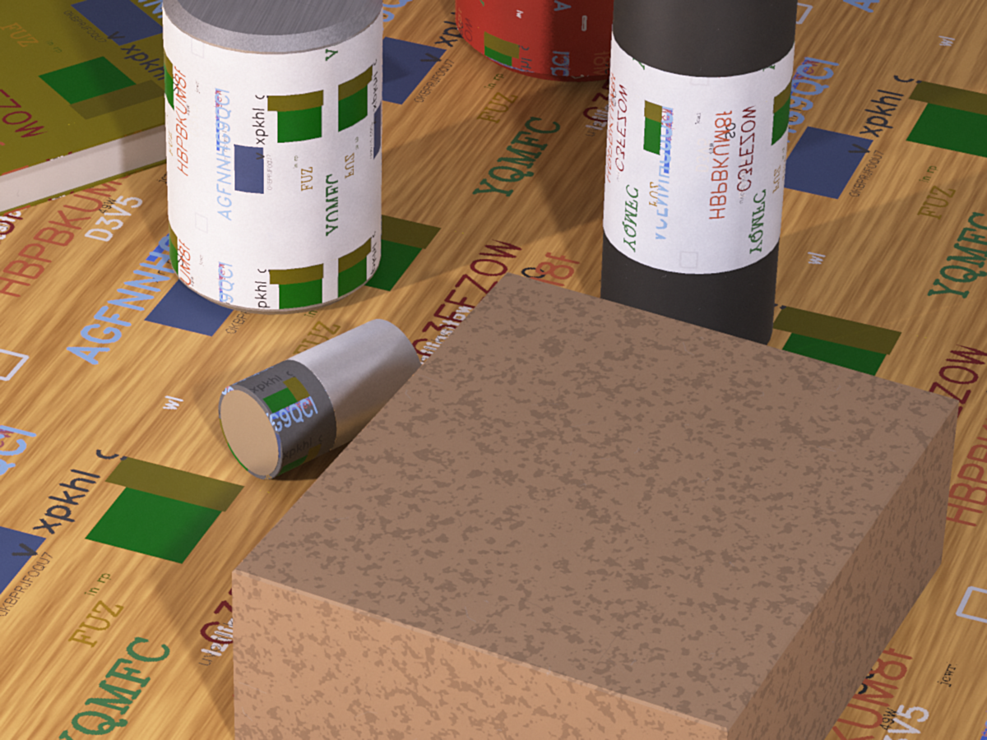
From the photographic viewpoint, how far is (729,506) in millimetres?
1143

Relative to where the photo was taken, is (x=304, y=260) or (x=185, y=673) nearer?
(x=185, y=673)

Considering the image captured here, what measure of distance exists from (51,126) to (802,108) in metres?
0.283

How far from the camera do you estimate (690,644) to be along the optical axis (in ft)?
3.569

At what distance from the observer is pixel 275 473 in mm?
1248

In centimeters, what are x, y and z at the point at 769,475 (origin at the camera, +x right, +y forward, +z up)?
(8.2, 115.6, -3.1)

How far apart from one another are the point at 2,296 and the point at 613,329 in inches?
9.55

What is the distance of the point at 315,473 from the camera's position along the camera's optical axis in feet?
4.139

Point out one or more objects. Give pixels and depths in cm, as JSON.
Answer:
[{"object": "box", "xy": [596, 540], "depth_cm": 112.7}]

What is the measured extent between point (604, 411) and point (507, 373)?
0.116 ft

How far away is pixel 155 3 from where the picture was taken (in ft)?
4.867

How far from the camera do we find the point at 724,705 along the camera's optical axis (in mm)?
1066

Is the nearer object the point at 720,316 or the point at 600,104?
the point at 720,316

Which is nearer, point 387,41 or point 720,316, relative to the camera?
point 720,316

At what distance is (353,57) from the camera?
4.236 ft

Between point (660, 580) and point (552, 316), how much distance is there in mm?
140

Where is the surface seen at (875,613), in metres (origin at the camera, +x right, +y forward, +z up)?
(0.115, 1.169, -0.073)

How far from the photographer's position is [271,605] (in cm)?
111.2
